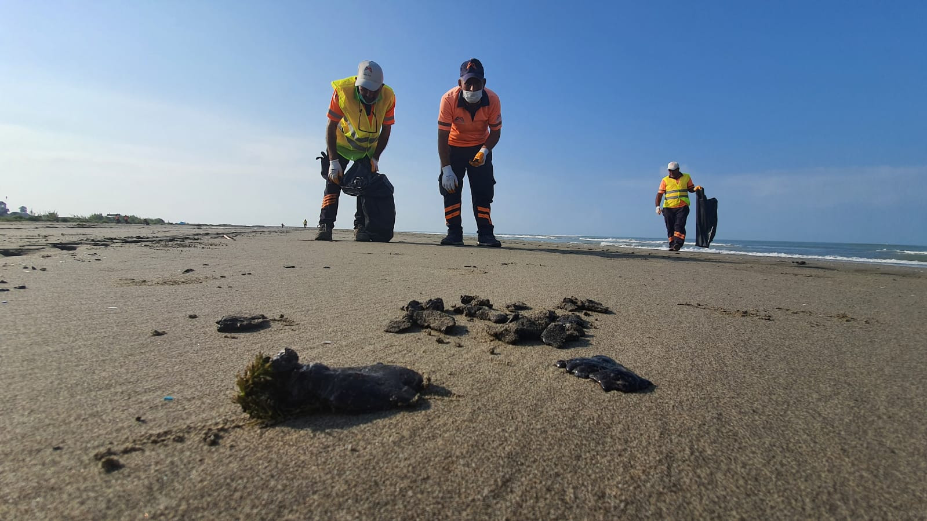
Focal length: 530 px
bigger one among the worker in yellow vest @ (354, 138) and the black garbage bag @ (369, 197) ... The worker in yellow vest
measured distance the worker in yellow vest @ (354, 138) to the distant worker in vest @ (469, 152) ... 1.1 meters
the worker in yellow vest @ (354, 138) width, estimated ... 0.6 meters
